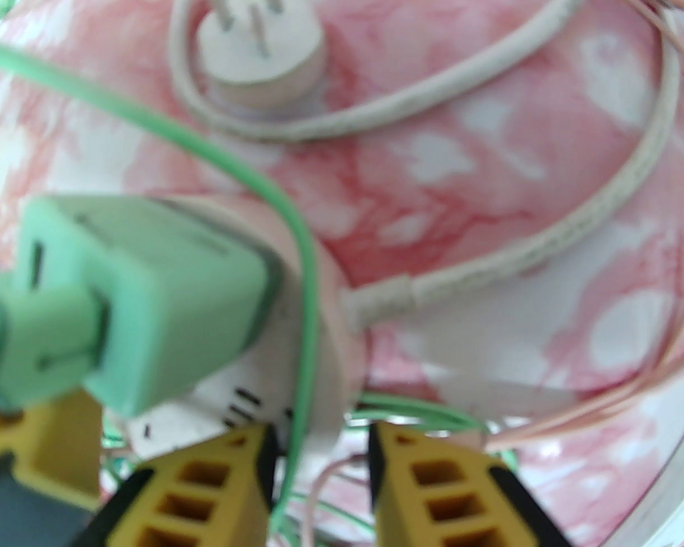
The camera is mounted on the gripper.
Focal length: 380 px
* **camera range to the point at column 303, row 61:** 8.2 centimeters.
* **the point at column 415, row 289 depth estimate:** 10.5 centimeters.
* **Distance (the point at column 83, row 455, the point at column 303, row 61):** 11.0 centimeters.
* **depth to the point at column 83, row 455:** 6.1 centimeters.
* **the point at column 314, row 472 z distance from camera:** 9.9 centimeters.
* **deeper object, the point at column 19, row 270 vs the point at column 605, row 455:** The point at column 605, row 455.
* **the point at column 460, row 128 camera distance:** 9.1 centimeters.
